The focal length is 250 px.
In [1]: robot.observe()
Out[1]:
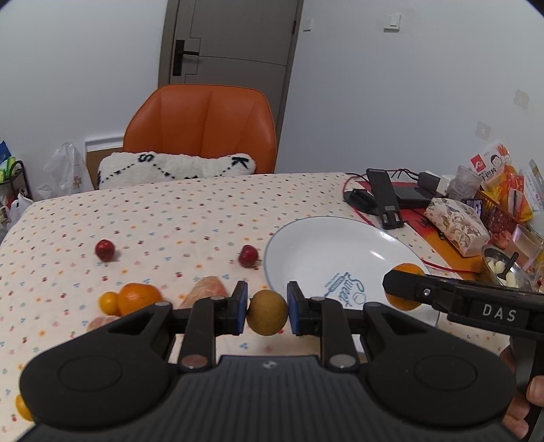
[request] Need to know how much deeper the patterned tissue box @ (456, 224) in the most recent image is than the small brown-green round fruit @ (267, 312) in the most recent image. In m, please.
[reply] Approx. 0.264 meters.
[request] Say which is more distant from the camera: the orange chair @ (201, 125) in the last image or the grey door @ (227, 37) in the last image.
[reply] The grey door.
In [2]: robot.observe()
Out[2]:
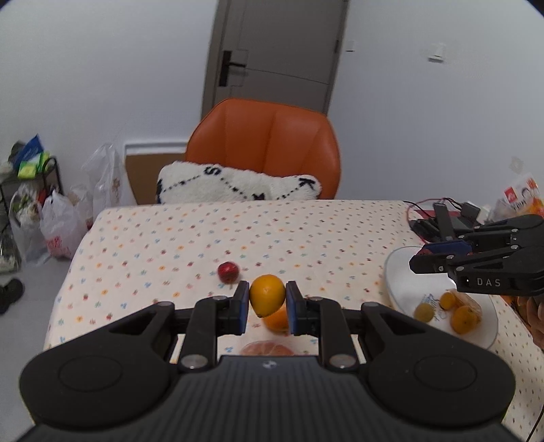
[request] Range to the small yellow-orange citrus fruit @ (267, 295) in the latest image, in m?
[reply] Approx. 0.145 meters.
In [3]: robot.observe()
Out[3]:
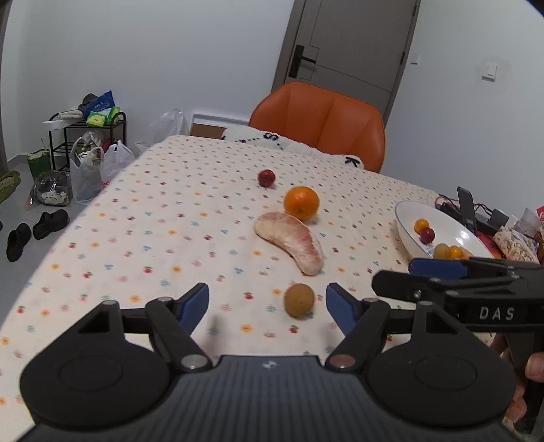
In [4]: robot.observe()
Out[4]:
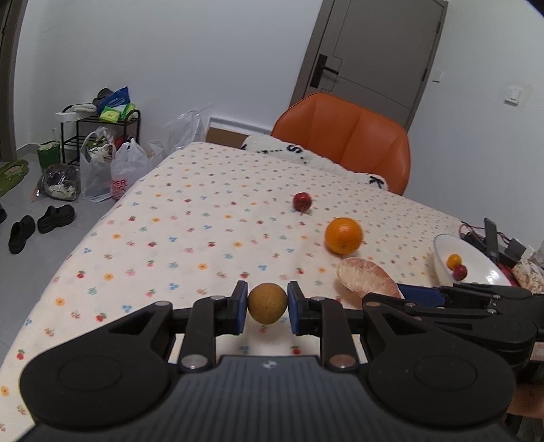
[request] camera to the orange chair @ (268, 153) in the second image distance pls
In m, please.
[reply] Approx. 0.801 meters.
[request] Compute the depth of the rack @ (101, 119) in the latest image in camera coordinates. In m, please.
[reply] Approx. 1.276 meters.
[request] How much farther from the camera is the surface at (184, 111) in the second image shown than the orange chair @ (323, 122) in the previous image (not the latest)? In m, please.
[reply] 0.555 meters.
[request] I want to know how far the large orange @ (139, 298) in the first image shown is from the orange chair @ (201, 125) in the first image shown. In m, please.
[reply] Approx. 0.673 meters.
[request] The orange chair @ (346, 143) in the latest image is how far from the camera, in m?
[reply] Approx. 0.822 meters.
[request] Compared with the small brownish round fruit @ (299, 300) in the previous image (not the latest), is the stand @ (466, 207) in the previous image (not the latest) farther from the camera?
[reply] Yes.
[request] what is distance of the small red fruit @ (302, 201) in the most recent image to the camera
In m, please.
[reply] Approx. 0.331 meters.
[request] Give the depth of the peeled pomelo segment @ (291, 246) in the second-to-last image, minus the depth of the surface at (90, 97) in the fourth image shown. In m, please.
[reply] -1.136 meters.
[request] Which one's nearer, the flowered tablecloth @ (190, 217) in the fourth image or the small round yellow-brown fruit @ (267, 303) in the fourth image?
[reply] The small round yellow-brown fruit.
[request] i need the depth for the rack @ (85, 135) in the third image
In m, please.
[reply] Approx. 1.376 meters.
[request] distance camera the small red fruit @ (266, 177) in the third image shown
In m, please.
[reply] Approx. 0.365 meters.
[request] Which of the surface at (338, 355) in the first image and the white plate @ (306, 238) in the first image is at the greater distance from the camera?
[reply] The white plate @ (306, 238) in the first image.
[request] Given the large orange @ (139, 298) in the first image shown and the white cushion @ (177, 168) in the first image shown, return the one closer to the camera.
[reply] The large orange.
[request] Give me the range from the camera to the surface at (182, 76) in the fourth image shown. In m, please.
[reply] Approx. 1.399 meters.
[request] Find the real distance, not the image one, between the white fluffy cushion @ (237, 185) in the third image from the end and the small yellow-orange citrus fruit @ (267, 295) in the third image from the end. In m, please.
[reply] Approx. 0.589 meters.
